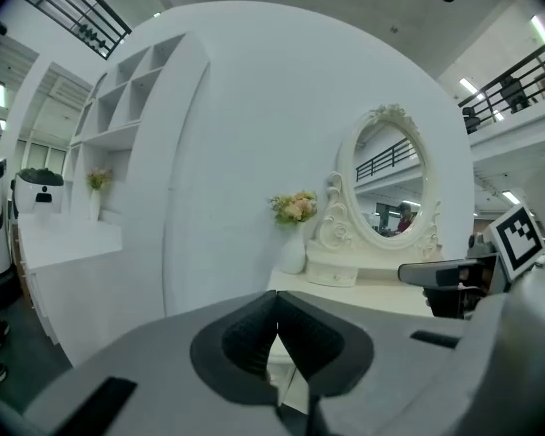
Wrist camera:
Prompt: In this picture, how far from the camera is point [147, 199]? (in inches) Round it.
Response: approx. 22 inches

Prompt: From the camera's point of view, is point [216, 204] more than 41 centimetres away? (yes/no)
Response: yes

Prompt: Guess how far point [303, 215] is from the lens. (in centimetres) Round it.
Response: approx. 53 centimetres

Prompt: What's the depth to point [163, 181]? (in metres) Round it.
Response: approx. 0.62 metres

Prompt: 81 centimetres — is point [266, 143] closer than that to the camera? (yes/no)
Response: yes

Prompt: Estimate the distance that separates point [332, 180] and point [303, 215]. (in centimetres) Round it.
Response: approx. 21 centimetres

